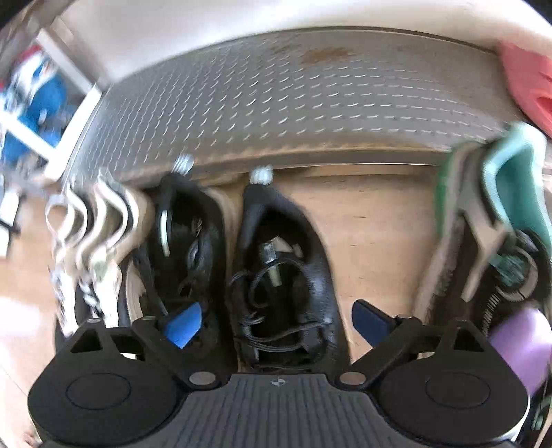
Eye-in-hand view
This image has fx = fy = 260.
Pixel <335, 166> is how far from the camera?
24.3 cm
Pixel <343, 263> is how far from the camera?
21.0 cm
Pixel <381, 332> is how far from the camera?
9.1 cm
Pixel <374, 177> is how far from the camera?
23.4 cm
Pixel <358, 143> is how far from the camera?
23.8 cm
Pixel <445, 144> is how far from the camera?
21.6 cm
